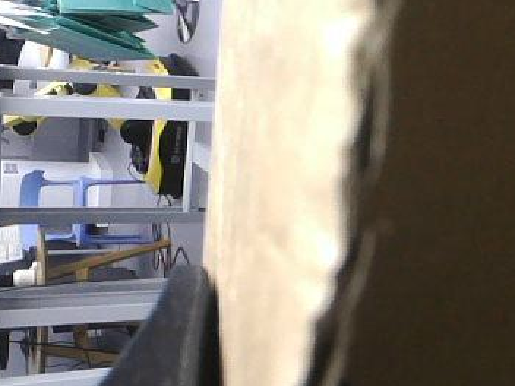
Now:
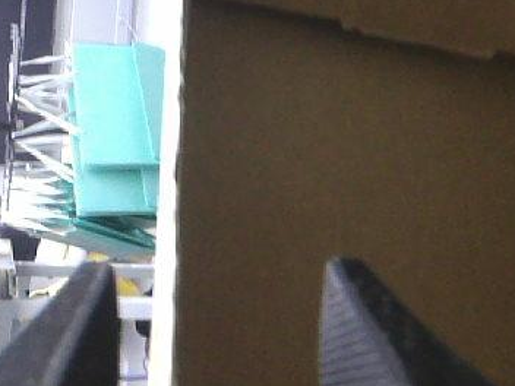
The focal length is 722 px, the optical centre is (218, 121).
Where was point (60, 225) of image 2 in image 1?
[42, 24]
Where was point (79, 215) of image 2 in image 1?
[62, 13]
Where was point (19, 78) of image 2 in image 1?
out of view
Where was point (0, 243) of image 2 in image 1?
out of view
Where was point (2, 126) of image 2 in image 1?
out of view
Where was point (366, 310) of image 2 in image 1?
on the gripper
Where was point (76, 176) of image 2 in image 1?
out of view
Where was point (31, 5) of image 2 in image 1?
out of view
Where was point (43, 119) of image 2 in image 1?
out of view
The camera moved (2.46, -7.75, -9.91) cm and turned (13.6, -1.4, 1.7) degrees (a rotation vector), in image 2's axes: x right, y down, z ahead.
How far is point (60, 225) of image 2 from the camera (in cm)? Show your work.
Match in image 1: (42, 24)
Lens distortion: small
With the camera's turn undone = (42, 24) rotated by (-13.6, 1.4, -1.7) degrees = (61, 201)
Disparity in y = 201 - 225 = -24 px
Pixels from centre = 201 - 121 = 80 px
Depth = (focal length × move down - pixels from centre × move ahead) / disparity = (722 × (-7.75) - 80 × (-9.91)) / (-24) = (-5595.5 - (-792.8)) / (-24) = -4802.7 / (-24) = 200.1 cm
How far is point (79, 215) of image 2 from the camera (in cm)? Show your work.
Match in image 1: (62, 13)
Lens distortion: small
With the camera's turn undone = (62, 13) rotated by (-13.6, 1.4, -1.7) degrees = (81, 190)
Disparity in y = 190 - 215 = -25 px
Pixels from centre = 190 - 121 = 69 px
Depth = (focal length × move down - pixels from centre × move ahead) / disparity = (722 × (-7.75) - 69 × (-9.91)) / (-25) = (-5595.5 - (-683.79)) / (-25) = -4911.71 / (-25) = 196.5 cm
